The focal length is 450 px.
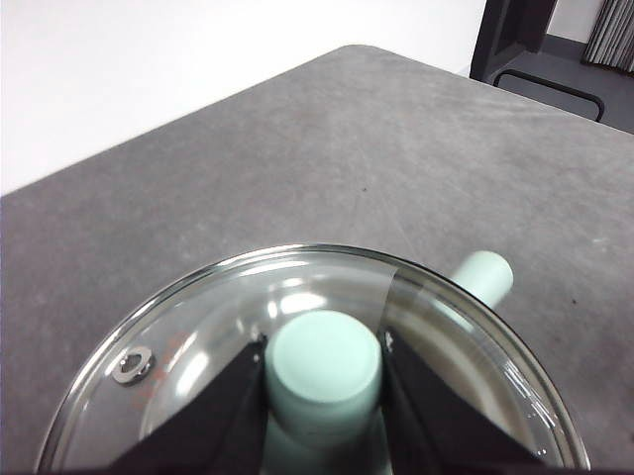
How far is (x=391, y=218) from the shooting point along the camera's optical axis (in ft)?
1.609

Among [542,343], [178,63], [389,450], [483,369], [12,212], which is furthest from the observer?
[178,63]

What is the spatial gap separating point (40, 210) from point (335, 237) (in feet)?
1.023

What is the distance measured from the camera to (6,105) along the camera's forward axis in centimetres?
45.6

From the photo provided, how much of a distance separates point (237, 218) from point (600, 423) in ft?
1.207

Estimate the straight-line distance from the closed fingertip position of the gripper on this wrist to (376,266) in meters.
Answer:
0.063

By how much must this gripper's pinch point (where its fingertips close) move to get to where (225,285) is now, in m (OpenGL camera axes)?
(-0.040, 0.011, -0.053)

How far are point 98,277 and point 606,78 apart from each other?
3.006 m

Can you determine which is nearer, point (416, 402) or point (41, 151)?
point (416, 402)

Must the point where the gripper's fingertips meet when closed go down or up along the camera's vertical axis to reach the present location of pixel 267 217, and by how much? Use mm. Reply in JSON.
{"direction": "up", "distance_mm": 52}

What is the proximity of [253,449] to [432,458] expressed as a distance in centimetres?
4.4

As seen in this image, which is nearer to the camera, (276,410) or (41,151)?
(276,410)

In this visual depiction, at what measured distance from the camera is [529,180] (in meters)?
0.549

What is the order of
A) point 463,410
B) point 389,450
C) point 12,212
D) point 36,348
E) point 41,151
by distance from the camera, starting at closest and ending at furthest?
point 463,410 → point 389,450 → point 36,348 → point 12,212 → point 41,151

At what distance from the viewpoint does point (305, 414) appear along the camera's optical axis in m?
0.100

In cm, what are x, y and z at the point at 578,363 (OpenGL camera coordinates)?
(20.8, -10.3, -37.1)

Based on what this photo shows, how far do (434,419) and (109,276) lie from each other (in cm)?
39.2

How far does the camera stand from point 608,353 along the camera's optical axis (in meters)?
0.378

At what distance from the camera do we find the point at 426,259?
1.463 ft

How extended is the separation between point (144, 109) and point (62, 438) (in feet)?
1.694

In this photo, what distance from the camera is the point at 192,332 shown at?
0.165 m

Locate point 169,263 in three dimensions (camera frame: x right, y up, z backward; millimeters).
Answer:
(-147, -25, -428)

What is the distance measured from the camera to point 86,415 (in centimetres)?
14.3

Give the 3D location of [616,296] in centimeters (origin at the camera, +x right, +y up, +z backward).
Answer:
(27.4, -5.5, -42.4)

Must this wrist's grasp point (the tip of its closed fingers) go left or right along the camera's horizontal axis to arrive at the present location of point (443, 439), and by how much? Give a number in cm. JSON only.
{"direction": "right", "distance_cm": 2.1}

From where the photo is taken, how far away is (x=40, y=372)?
344 mm
